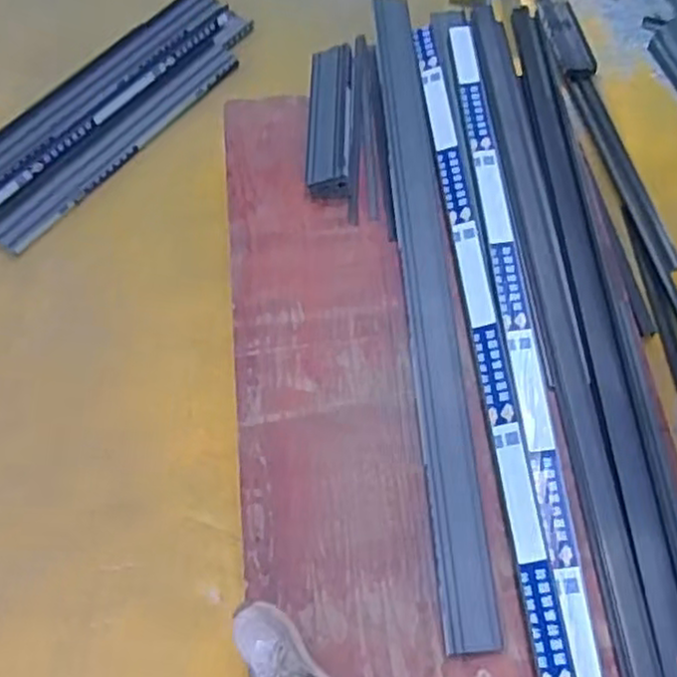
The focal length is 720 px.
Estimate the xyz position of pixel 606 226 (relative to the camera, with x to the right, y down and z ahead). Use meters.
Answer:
(0.672, -0.280, 1.743)

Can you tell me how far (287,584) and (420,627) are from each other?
0.885 feet

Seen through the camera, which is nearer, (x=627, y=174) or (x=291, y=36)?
(x=627, y=174)

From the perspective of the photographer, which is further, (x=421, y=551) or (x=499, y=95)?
(x=499, y=95)

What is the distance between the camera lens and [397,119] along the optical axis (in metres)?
1.87

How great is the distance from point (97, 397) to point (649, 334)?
1.39m

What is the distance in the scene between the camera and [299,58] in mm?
2310

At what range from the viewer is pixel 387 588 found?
4.532ft

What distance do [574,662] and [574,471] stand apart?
0.37 m

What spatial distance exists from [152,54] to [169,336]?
3.059 ft

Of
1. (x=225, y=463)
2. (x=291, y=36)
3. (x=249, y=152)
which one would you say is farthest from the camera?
(x=291, y=36)

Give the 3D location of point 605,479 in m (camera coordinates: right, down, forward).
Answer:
(0.550, 0.289, 1.415)

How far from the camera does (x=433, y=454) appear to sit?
146.8 centimetres

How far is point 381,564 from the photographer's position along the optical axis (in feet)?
4.61

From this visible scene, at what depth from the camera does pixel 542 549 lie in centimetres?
135.1

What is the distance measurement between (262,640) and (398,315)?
757 millimetres

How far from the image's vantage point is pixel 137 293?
1929 mm

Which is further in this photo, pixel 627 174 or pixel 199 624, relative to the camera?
pixel 627 174

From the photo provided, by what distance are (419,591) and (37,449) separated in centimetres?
102.2

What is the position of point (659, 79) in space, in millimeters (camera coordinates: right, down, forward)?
(997, -805, 2160)

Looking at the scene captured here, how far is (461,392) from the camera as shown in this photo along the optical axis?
1530mm

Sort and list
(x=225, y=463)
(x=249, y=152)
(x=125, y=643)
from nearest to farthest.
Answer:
1. (x=125, y=643)
2. (x=225, y=463)
3. (x=249, y=152)

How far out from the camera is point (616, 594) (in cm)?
131.2
